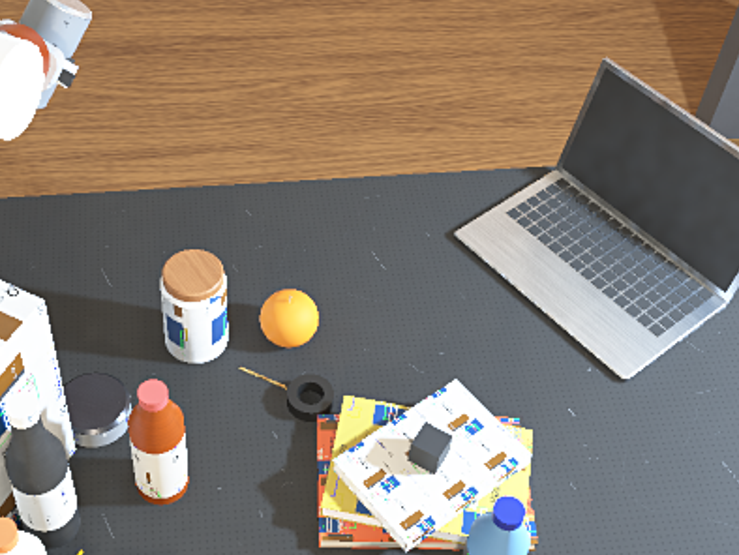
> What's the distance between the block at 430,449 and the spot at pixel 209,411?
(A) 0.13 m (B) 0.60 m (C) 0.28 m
C
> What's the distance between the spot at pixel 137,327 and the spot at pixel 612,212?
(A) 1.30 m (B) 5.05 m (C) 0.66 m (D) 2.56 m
C
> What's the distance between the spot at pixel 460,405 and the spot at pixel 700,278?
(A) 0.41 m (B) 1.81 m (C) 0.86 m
A
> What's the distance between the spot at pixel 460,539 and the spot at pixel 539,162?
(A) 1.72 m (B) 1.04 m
A
